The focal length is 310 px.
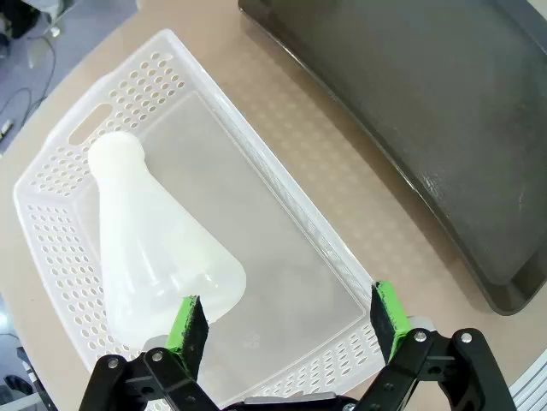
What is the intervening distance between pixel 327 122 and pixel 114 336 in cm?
23.0

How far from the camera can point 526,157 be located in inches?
8.65

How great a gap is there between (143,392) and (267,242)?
169 mm

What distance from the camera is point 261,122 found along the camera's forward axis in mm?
265

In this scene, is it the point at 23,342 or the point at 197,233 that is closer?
the point at 197,233

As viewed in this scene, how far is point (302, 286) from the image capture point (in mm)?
242

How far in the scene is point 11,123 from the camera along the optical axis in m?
1.508

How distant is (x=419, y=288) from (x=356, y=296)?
5.3cm

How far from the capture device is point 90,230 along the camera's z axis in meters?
0.281

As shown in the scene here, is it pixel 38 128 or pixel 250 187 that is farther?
pixel 38 128

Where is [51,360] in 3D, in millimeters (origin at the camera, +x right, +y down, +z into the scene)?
(-271, 185, 279)

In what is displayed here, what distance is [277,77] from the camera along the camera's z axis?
0.268 m

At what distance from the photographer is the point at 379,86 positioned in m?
0.248

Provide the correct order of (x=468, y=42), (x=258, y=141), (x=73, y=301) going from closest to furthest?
(x=258, y=141) → (x=73, y=301) → (x=468, y=42)

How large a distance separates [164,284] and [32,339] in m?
0.294

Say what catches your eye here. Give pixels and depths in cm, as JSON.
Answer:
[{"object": "translucent conical flask", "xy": [155, 247], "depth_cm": 18.5}, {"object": "white perforated basket", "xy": [51, 171], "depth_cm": 23.9}]

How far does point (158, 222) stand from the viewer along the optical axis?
0.195 m

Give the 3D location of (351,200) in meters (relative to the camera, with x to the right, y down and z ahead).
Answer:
(0.063, -0.007, 0.245)
